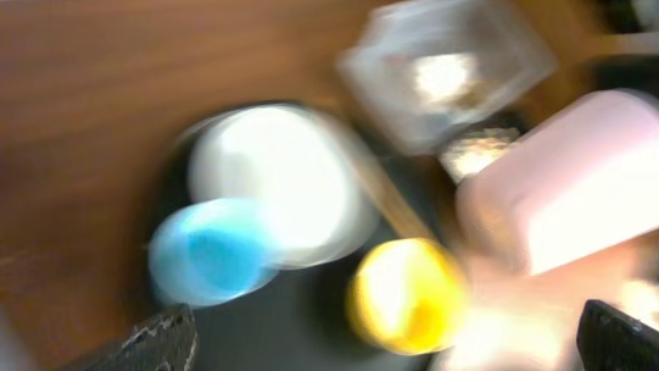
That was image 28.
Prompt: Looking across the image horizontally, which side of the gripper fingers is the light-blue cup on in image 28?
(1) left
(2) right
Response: 1

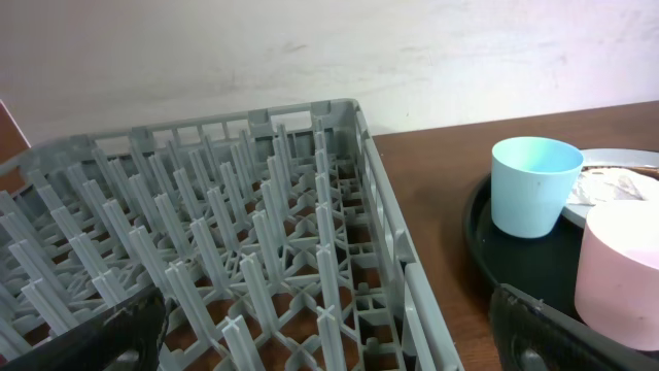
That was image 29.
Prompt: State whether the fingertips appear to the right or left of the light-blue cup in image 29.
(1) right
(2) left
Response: 2

